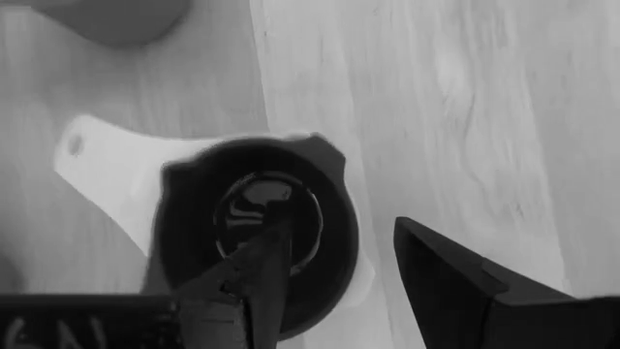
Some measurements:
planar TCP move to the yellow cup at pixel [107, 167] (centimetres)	11.8 left, 0.3 up
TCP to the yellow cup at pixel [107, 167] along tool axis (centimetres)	6.0
